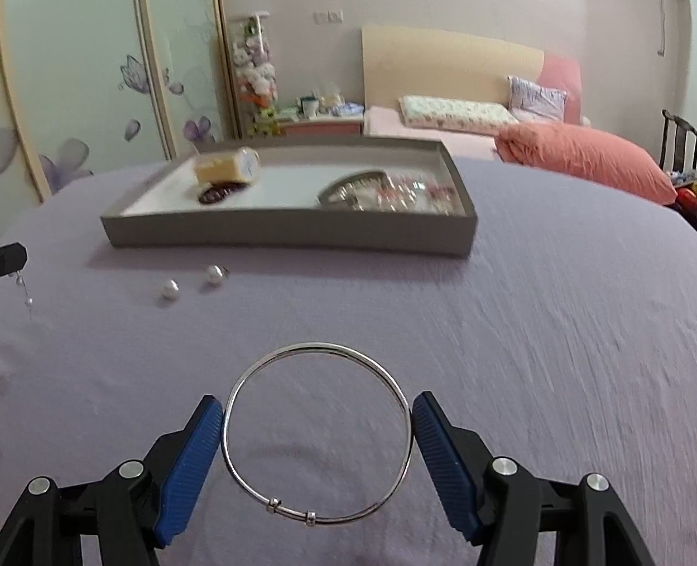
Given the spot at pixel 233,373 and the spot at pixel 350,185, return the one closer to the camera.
the spot at pixel 233,373
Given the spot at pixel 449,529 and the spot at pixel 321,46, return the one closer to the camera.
the spot at pixel 449,529
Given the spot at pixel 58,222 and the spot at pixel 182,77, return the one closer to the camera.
the spot at pixel 58,222
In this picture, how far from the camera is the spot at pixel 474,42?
64.9 inches
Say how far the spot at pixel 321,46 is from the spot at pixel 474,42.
37.8 inches
